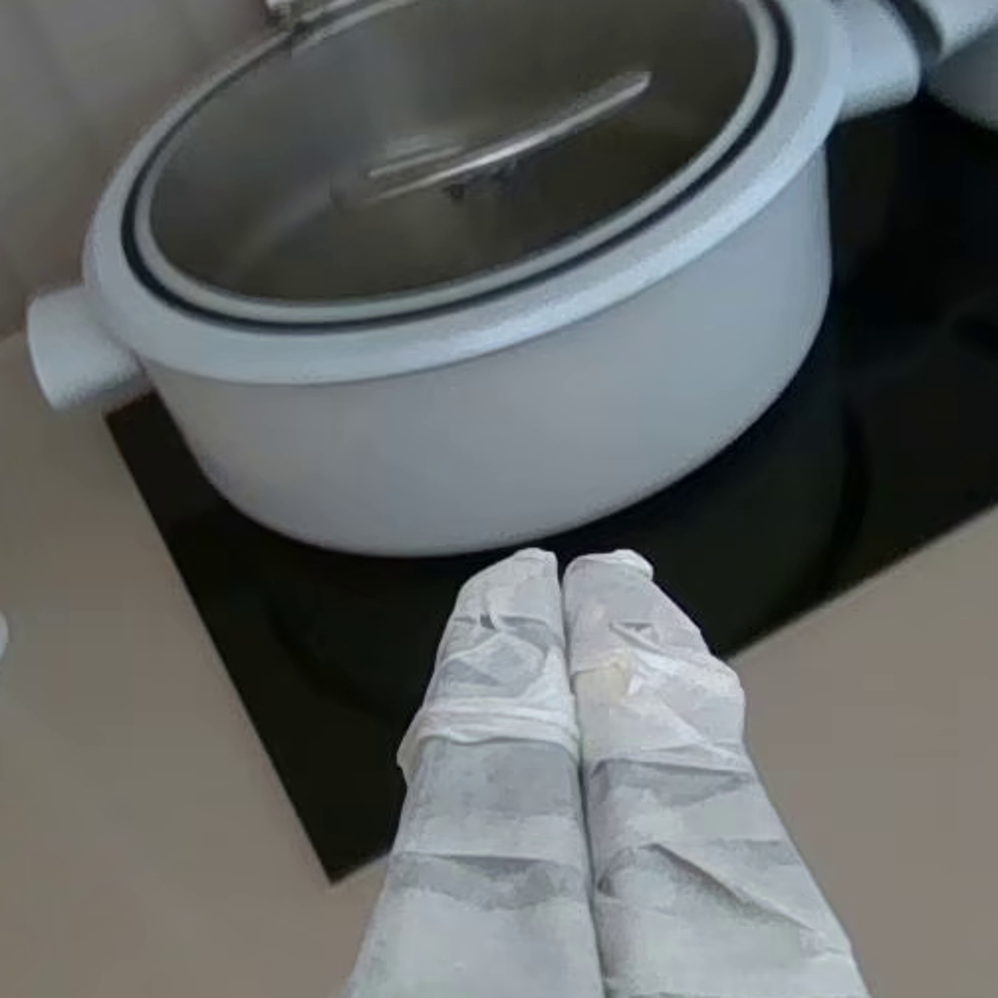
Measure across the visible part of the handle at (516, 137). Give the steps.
Physical size ~ 17.0 cm
Edges: (343, 201), (648, 89)
Apparent size = sqrt((648 - 343)**2 + (201 - 89)**2) = 325 px
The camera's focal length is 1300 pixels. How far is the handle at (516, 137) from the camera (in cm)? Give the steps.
Depth = focal length * physical size / apparent size = 1300 * 17.0 / 325 = 68.0 cm
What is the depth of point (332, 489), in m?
0.53
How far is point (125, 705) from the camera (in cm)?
56.7
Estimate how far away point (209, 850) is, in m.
0.51
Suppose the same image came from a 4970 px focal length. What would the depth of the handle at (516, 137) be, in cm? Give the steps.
Depth = focal length * physical size / apparent size = 4970 * 17.0 / 325 = 260.0 cm
